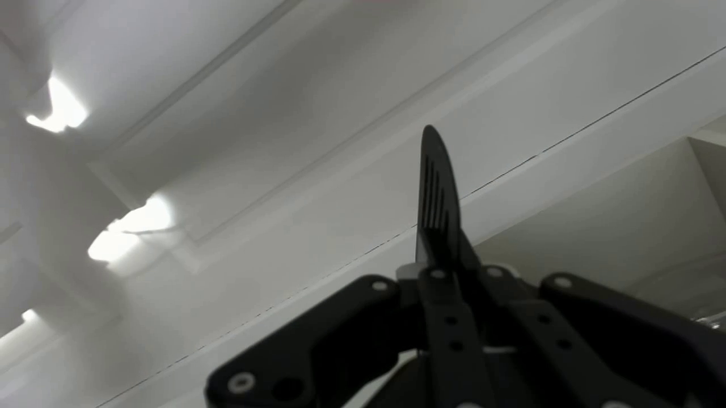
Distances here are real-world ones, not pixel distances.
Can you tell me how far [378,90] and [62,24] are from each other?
39.9 centimetres

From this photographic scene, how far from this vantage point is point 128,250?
636 millimetres

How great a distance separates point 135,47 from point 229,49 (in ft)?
0.390

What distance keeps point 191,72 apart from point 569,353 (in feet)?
1.835

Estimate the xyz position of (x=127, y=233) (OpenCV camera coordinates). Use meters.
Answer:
(-0.357, 0.039, 0.625)

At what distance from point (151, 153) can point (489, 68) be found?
1.524ft

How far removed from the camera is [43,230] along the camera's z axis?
62.7cm

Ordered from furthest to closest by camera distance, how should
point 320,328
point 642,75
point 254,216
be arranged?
point 254,216
point 642,75
point 320,328

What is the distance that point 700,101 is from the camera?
1.661 ft

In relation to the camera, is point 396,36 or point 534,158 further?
point 534,158

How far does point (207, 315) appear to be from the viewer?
2.232 feet

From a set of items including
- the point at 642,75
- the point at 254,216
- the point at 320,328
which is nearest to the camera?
the point at 320,328

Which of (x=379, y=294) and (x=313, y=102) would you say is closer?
(x=379, y=294)

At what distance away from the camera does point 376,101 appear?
54.1 cm

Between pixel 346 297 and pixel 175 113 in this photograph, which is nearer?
pixel 346 297

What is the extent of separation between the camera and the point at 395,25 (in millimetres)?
504

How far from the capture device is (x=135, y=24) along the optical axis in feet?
1.684

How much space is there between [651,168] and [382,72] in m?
0.312

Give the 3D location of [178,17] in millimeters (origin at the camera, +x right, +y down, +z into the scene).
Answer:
(-228, -232, 509)

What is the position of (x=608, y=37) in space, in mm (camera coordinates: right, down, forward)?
(287, -201, 492)

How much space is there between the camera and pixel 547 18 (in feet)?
1.609

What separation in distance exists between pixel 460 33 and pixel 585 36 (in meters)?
0.146

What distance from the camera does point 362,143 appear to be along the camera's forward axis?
0.563 metres
